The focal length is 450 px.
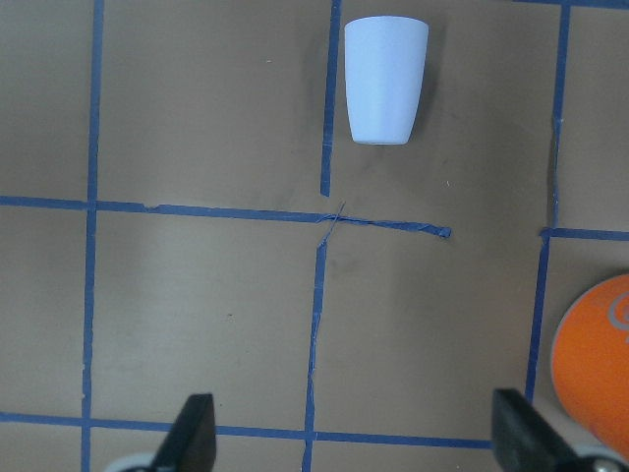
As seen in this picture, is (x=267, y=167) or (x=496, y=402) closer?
(x=496, y=402)

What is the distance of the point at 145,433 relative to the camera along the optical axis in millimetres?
496

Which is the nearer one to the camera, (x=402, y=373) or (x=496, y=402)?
(x=496, y=402)

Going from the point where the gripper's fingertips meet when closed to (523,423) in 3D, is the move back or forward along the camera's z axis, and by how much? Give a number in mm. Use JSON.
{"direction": "back", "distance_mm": 36}

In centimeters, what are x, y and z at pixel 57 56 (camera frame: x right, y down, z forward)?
(-26.9, -18.1, 46.3)

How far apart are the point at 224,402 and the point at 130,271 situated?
17.4 centimetres

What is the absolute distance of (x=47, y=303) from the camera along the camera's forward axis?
48.4 centimetres

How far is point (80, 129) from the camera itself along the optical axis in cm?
46.9

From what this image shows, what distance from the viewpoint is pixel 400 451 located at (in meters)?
0.50

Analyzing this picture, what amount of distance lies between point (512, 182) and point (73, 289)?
0.48 meters

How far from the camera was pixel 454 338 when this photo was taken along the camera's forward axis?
0.49 metres

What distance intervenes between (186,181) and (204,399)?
0.37m

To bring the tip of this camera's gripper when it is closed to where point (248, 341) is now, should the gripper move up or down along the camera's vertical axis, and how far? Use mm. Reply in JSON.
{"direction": "down", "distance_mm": 57}

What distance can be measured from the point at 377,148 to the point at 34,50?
366 mm

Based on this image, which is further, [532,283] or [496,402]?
[532,283]

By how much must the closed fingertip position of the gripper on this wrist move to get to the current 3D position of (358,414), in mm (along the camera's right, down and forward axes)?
(30, 139, 337)

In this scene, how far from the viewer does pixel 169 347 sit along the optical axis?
0.49m

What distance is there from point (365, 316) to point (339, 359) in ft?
0.18

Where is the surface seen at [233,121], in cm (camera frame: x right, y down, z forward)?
(-9.0, -11.6, 47.1)

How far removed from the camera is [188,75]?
46.7 cm

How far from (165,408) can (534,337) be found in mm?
408

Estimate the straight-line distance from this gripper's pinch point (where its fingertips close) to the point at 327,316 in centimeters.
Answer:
33.0

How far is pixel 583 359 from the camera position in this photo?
432 mm

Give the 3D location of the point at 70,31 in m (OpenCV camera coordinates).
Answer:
(-0.255, -0.205, 0.461)

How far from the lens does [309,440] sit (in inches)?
19.62
